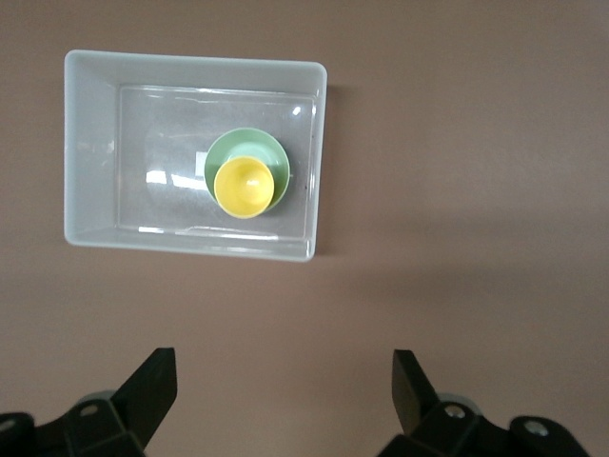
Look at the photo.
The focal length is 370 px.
box in frame ... True
cup pixel ... (245, 187)
spatial distance the spot at (147, 268) to the spot at (378, 95) ... 44 cm
